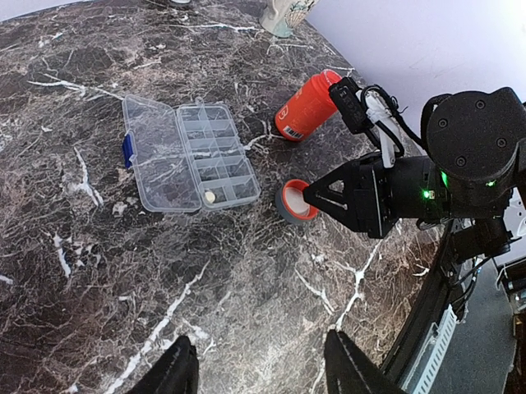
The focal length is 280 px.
Would a ruler show the orange bottle as wider than 90 millimeters? Return a boolean. false
In this picture, how far from the camera is the decorated mug (millimeters)? about 462 millimeters
How far from the camera would you say the orange bottle is (millimeters)? about 326 millimeters
